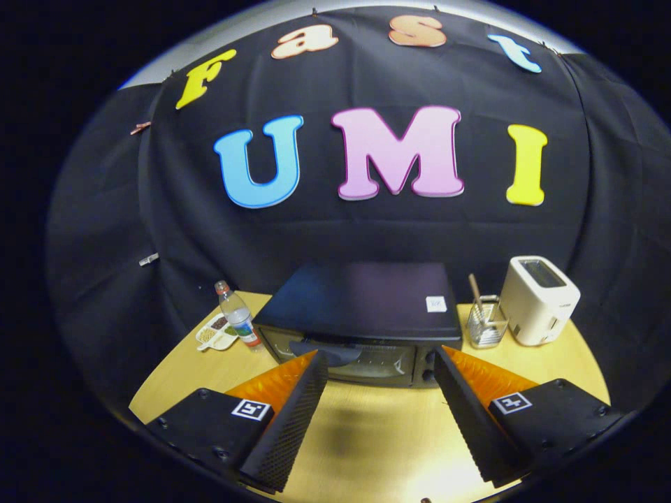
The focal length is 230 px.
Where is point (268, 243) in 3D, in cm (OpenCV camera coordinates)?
(-25.4, -3.4, 81.6)

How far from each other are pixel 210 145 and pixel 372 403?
1051 millimetres

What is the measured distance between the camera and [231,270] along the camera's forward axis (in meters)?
0.921

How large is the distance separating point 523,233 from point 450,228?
281 mm

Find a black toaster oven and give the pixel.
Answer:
(361, 300)

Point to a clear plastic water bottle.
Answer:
[237, 316]

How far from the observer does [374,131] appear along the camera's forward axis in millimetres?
570

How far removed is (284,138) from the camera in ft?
2.093

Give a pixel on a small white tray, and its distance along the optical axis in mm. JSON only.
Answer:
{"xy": [214, 334], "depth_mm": 574}

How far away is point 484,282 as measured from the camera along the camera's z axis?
26.11 inches

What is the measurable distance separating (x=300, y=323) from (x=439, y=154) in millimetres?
610

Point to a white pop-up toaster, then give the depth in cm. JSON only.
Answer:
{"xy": [539, 300], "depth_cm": 28.6}

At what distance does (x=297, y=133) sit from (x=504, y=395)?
2.582 feet

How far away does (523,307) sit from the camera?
1.124 ft

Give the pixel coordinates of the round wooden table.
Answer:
(374,426)

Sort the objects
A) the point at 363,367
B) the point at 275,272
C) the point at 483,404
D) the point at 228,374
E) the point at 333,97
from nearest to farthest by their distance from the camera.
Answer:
the point at 483,404 < the point at 363,367 < the point at 228,374 < the point at 333,97 < the point at 275,272

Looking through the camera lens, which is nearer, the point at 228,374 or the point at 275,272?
the point at 228,374

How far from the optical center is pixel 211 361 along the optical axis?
1.529 feet

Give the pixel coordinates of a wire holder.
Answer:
(486,325)

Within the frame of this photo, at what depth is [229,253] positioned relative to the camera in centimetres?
88.7

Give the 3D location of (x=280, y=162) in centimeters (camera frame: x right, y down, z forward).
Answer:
(-19.4, -33.1, 67.4)

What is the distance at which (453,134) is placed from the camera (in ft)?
1.662

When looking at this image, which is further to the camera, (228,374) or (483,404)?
(228,374)
